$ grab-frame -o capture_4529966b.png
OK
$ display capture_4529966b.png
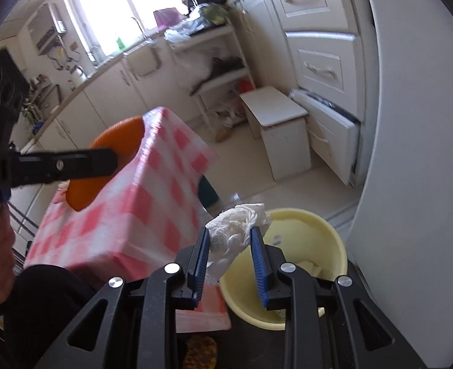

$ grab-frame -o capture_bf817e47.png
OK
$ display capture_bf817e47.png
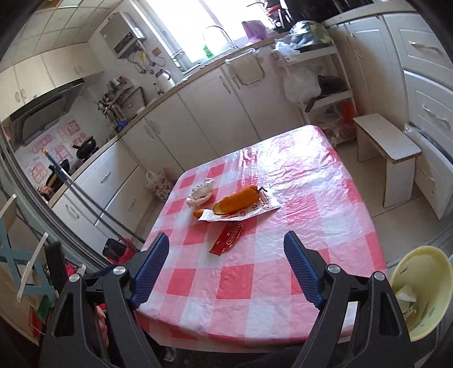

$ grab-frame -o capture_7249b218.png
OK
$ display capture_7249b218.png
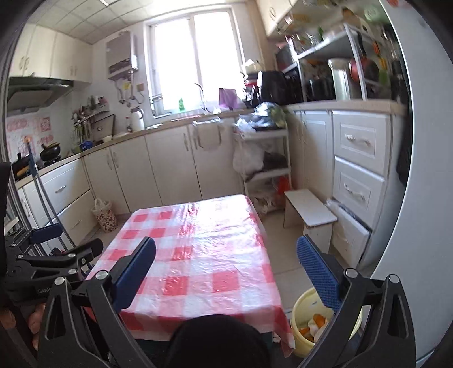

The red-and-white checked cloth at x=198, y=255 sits 42.2 centimeters from the camera.
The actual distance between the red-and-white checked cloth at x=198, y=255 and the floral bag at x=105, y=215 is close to 134.0 centimeters.
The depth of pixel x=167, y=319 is 24.7 centimeters.
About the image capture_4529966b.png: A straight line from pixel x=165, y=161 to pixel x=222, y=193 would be 44.0 centimeters long.
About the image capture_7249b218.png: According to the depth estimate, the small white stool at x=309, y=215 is 76.9 centimeters from the camera.
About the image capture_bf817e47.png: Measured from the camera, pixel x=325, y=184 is 27.6 centimeters away.
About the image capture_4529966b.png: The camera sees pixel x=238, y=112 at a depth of 106.5 centimeters.
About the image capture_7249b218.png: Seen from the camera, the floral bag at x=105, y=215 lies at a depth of 128.5 centimeters.
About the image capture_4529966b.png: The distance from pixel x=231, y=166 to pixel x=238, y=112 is 38.6 centimeters.
